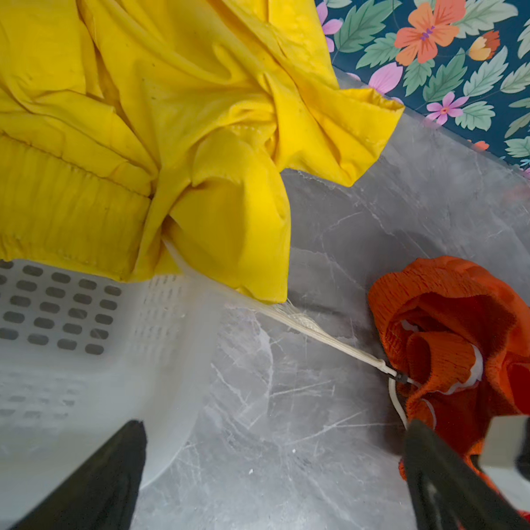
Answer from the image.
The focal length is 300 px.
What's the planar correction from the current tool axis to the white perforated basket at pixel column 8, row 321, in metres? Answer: In the gripper's own frame, pointing the fingers straight at the white perforated basket at pixel column 8, row 321 calls for a shift of 0.167 metres to the left and 0.023 metres down.
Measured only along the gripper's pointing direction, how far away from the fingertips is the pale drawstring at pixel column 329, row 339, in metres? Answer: For the fingertips to be even with the pale drawstring at pixel column 329, row 339, the arm must advance 0.157 metres.
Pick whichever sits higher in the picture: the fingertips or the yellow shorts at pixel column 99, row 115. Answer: In the picture, the yellow shorts at pixel column 99, row 115 appears higher than the fingertips.
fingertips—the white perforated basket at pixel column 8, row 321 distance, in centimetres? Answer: The distance from the fingertips to the white perforated basket at pixel column 8, row 321 is 19.2 centimetres.
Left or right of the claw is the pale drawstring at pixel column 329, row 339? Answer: From the hand's current position, the pale drawstring at pixel column 329, row 339 is to the right.
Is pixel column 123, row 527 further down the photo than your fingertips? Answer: Yes.
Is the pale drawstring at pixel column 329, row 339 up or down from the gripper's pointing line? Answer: In gripper coordinates, the vertical direction toward the pale drawstring at pixel column 329, row 339 is down.
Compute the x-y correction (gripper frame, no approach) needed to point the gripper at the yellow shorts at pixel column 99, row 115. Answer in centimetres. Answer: The in-plane displacement from the gripper axis to the yellow shorts at pixel column 99, row 115 amounts to 10.1 centimetres to the left and 8.5 centimetres up.
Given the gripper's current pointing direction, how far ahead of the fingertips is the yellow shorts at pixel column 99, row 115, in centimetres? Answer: For the fingertips to be even with the yellow shorts at pixel column 99, row 115, the arm must advance 13.0 centimetres.
